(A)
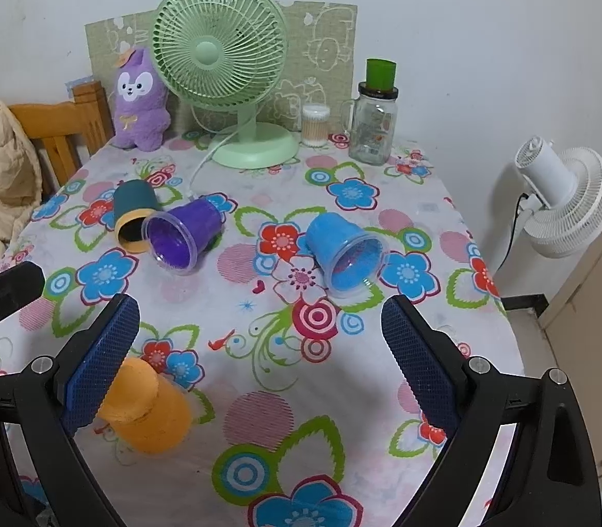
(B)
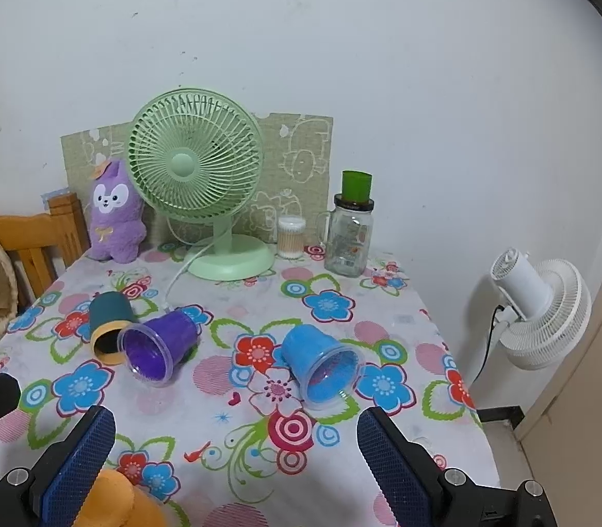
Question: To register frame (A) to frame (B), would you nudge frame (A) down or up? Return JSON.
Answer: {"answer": "down"}

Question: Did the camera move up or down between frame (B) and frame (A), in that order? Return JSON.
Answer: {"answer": "down"}

